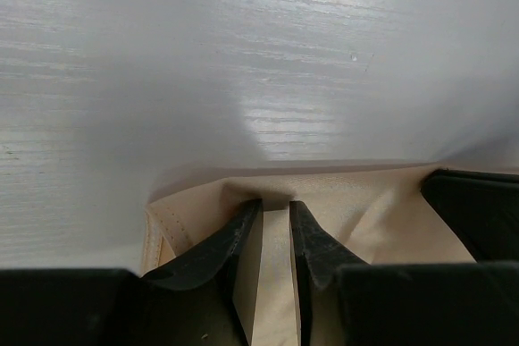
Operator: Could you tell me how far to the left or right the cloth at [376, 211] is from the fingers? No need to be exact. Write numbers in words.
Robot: right five centimetres
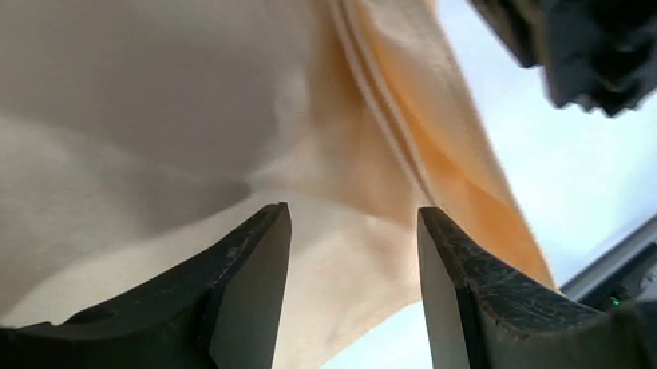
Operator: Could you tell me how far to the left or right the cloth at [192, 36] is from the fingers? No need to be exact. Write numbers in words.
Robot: left four centimetres
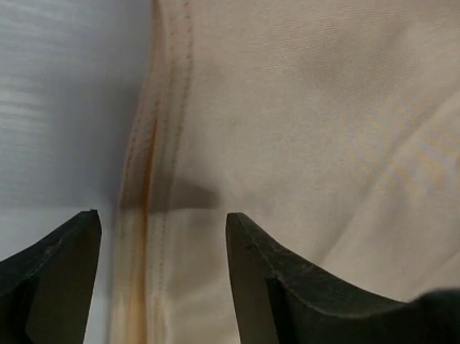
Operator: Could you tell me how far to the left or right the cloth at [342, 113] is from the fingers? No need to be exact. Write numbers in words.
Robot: right six centimetres
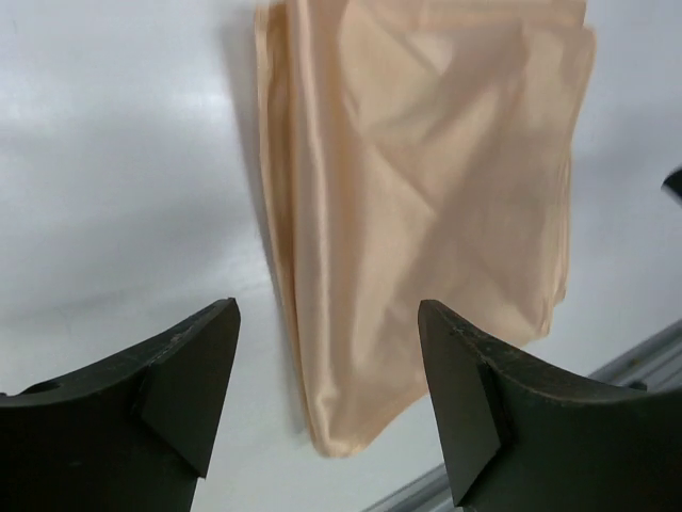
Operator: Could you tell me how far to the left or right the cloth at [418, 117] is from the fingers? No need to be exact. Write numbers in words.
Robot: right five centimetres
